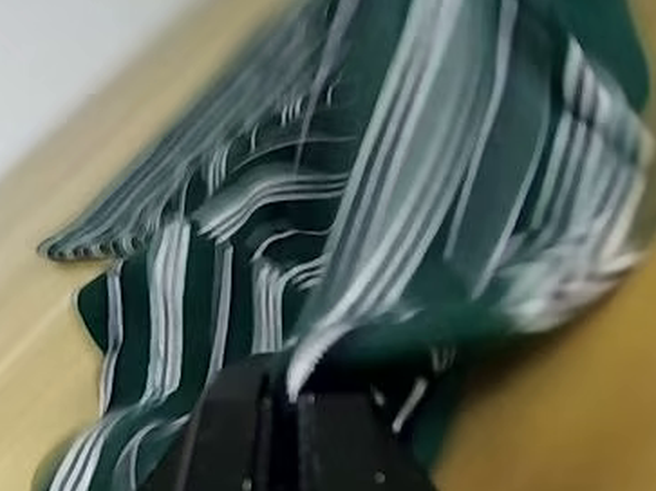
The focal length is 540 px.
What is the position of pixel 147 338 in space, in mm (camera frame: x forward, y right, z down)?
(222, -76, 39)

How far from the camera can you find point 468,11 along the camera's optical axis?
161 mm

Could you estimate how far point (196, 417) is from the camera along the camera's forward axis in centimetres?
7.2

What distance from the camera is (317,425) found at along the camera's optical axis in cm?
7.0

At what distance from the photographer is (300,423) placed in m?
0.072

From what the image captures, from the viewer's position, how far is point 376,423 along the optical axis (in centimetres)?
7.2

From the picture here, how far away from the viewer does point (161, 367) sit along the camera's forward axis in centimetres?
21.4

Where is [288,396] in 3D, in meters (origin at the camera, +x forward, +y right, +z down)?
(0.079, -0.006, 0.022)

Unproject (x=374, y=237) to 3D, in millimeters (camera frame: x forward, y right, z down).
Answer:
(178, 15, -2)

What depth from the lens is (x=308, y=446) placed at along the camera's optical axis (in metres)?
0.066

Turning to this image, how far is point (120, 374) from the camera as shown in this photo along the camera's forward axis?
0.704 ft

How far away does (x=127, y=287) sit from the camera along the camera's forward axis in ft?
0.796
